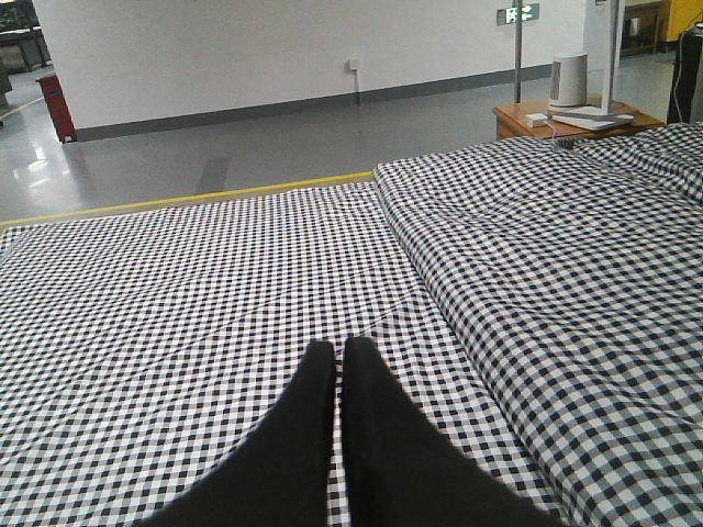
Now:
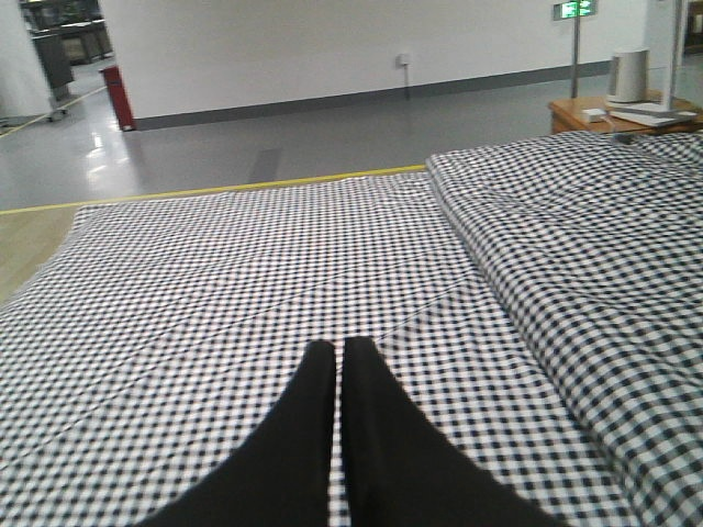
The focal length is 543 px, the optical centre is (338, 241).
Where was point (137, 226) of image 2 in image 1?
[73, 246]
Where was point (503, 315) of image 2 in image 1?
[449, 333]
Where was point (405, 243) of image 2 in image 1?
[352, 257]
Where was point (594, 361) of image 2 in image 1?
[540, 383]
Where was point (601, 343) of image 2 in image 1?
[545, 363]
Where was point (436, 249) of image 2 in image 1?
[383, 263]
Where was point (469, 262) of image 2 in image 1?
[415, 277]
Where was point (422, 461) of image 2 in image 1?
on the gripper
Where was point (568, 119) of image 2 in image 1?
[512, 124]
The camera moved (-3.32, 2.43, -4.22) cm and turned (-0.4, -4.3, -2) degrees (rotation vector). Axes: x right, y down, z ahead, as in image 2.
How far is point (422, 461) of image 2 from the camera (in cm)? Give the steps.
Match in image 1: it moves with the camera, so can't triangulate
Depth ≈ 7.3 cm
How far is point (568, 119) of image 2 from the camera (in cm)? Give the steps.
Match in image 1: (512, 124)
Lens distortion: small
With the camera's turn undone = (512, 124) rotated by (0.4, 4.3, 2) degrees = (563, 124)
Parallax in x = 563 - 568 = -5 px, too small to triangulate
Depth ≈ 193.2 cm
